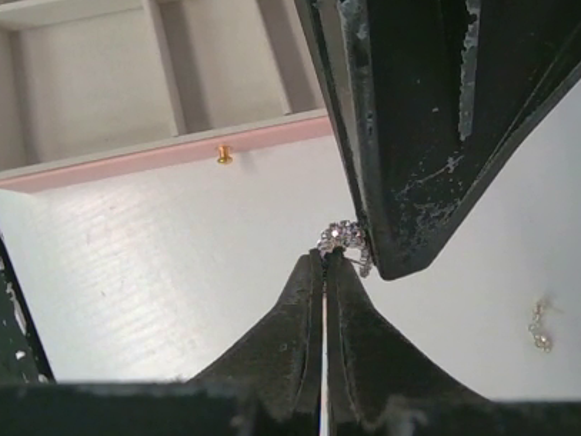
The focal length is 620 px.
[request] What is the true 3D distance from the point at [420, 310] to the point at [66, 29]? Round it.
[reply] 9 inches.
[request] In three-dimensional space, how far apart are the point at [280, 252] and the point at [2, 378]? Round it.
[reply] 6 inches.
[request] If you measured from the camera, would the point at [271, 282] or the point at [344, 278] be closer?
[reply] The point at [344, 278].
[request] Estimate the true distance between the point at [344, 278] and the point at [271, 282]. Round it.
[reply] 7 inches.
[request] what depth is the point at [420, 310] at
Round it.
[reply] 12 inches.
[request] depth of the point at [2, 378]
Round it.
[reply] 13 inches.
